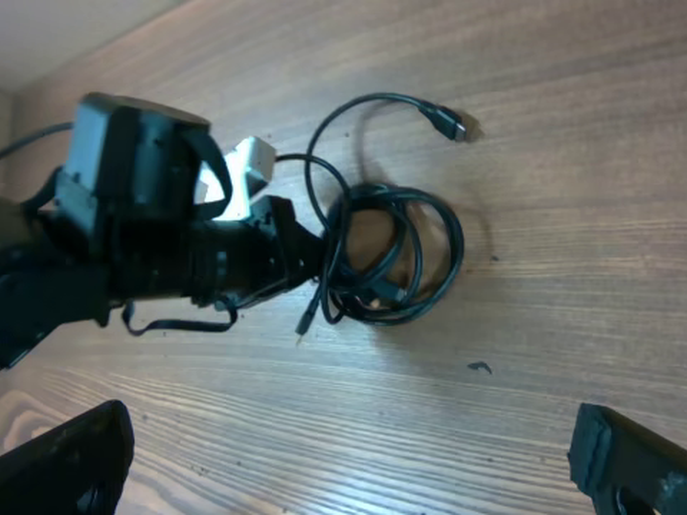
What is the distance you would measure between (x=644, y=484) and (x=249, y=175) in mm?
342

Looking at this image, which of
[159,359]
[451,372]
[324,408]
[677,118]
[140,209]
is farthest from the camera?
[159,359]

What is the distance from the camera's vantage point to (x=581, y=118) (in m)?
0.334

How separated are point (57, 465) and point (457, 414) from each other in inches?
13.06

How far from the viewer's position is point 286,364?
463mm

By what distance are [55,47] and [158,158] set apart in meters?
0.673

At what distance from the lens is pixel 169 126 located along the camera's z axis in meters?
0.263

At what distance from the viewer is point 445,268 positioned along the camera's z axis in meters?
0.380

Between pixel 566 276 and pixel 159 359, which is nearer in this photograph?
pixel 566 276

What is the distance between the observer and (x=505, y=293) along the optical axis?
13.83 inches

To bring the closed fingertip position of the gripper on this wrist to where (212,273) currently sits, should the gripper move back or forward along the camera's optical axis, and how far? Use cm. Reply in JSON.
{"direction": "forward", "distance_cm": 22.7}

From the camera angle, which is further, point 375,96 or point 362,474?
point 375,96

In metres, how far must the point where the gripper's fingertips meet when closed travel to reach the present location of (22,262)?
0.217

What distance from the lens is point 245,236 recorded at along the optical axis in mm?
343

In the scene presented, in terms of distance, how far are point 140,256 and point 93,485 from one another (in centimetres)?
22.1

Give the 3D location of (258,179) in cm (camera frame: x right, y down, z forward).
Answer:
(-6.9, -6.4, 38.1)

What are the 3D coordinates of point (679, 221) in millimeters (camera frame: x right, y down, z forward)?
(220, -24, 294)

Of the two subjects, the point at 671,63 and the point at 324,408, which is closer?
the point at 671,63

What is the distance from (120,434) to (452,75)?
0.386 metres

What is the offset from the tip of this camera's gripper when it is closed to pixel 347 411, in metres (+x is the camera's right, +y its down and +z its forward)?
(0.000, 0.104, 0.324)

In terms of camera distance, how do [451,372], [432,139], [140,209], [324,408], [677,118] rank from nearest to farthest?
1. [140,209]
2. [677,118]
3. [451,372]
4. [432,139]
5. [324,408]

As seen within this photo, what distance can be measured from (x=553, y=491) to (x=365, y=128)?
337 millimetres

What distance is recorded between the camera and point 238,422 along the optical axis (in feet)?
1.607

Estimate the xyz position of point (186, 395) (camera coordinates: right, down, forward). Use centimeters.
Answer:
(-18.0, 15.9, 53.9)

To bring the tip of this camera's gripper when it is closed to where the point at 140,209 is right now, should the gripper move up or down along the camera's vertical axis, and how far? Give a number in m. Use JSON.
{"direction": "up", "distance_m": 0.062}

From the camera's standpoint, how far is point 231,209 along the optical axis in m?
0.386

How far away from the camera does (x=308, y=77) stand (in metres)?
0.490
